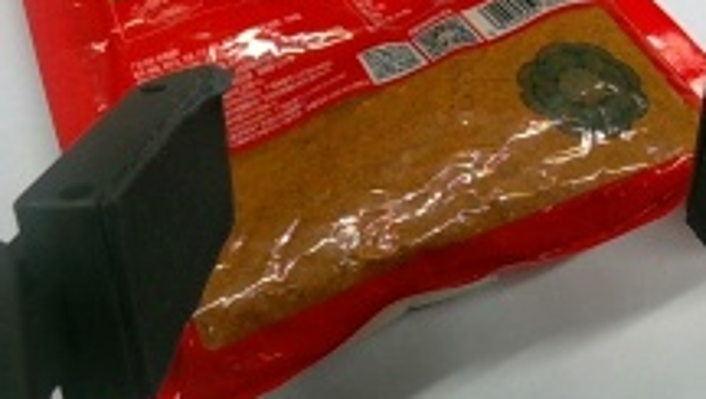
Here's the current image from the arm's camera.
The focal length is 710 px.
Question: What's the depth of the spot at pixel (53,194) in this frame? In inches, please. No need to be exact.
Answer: Roughly 3 in.

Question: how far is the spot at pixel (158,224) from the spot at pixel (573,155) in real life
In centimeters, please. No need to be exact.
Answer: approx 9 cm

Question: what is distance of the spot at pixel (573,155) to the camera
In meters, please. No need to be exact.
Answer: Estimated at 0.14 m.

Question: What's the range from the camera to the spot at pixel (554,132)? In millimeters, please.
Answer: Roughly 144 mm from the viewpoint.

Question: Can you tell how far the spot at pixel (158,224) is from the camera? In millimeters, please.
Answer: Approximately 83 mm.

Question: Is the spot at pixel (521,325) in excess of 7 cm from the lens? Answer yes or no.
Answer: Yes.

